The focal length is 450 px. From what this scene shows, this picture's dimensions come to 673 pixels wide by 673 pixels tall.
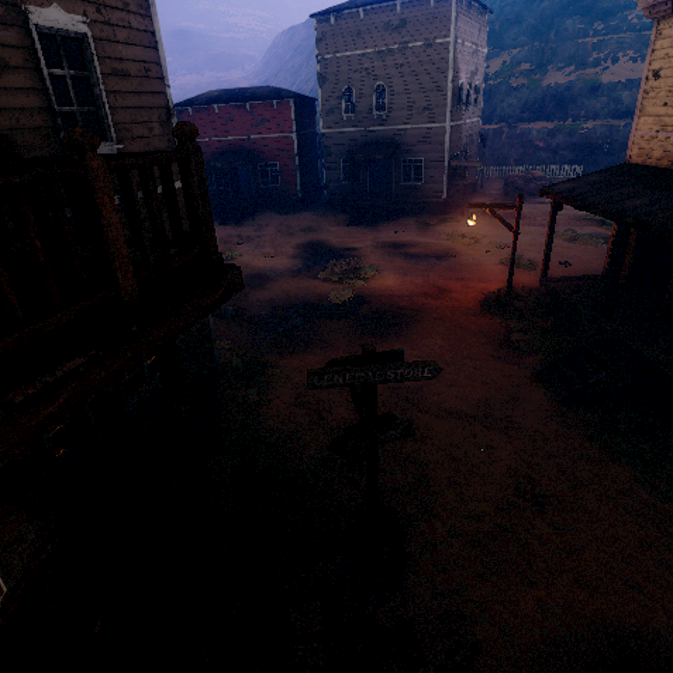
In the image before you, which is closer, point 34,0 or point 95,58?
point 34,0

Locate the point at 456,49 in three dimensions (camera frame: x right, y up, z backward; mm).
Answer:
(6332, 15175, -23525)

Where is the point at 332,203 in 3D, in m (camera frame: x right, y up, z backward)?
(-0.27, 8.95, -29.84)

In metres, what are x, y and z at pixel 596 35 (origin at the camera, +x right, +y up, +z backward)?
(27.42, 31.89, -47.54)

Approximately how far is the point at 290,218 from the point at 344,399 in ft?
64.2

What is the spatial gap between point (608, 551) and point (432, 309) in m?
9.05

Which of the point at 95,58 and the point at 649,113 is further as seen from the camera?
the point at 649,113

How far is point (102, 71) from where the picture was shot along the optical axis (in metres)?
6.09

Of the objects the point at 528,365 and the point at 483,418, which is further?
the point at 528,365

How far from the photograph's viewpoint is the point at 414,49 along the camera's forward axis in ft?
77.7

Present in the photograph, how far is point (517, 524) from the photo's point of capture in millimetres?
7247

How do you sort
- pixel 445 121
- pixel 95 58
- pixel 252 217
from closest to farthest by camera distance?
pixel 95 58 < pixel 445 121 < pixel 252 217

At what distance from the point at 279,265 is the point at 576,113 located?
3495 cm

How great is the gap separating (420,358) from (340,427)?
11.6ft

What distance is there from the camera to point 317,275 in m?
18.3

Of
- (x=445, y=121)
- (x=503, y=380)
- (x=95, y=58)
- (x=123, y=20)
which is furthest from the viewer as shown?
(x=445, y=121)

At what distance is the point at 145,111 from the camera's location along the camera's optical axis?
22.9 ft

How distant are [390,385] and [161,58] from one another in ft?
26.3

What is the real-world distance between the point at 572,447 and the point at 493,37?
60951 millimetres

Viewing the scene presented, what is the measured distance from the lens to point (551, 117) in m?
41.1

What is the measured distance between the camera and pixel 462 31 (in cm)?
2384

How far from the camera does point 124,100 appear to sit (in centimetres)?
653

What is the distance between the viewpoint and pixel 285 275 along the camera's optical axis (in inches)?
729
